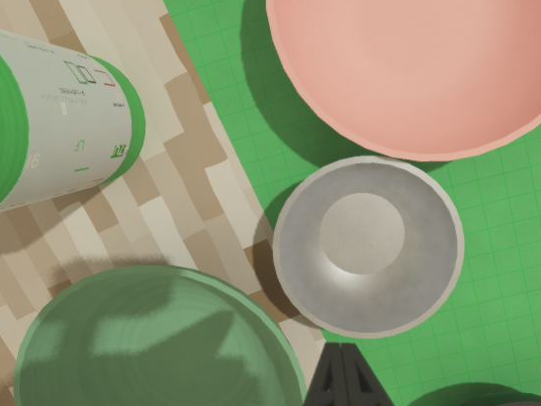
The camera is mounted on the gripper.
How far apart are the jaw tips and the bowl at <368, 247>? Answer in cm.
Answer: About 11.3 centimetres.
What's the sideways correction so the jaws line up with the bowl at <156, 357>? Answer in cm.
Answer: 9.4 centimetres left.
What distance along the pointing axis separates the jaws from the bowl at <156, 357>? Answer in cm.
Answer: About 11.5 centimetres.
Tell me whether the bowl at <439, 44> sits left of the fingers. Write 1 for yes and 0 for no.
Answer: 0
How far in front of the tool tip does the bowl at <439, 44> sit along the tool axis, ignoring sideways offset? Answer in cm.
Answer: About 11.0 centimetres.
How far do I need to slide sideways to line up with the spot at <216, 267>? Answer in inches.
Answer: 2.3 inches left.
